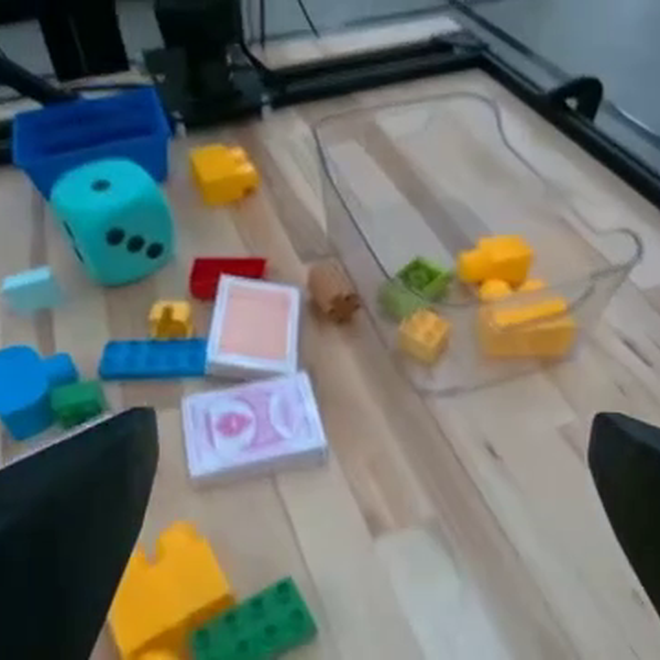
**If a robot used the teal die at x=107, y=200's position as its estimate of where the yellow brick at x=424, y=330 is, which way would that estimate be off in the image, left or right?**
left

**Once the image is turned upside down by a half-turn rotation, is the yellow brick at x=424, y=330 on the left or right of the green brick at x=77, y=400?**
left

**After applying np.flipud to the image, which would appear lower, the yellow brick at x=424, y=330 or the teal die at x=107, y=200?**
the teal die

